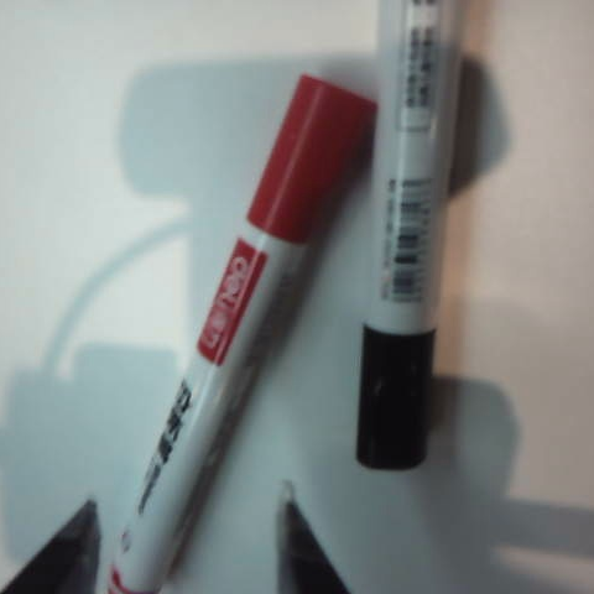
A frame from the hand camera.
The along-axis distance from the fingertips to the black marker at pixel 400,248 works out to 3.6 centimeters.
Looking down the gripper's axis, the fingertips are behind the red marker at pixel 245,311 by 4.0 centimeters.
The sideways and vertical offset from the gripper's axis to the red marker at pixel 245,311 is 0.9 centimeters to the right and 1.8 centimeters up.
For alignment with the black marker at pixel 400,248, the direction of travel is right.
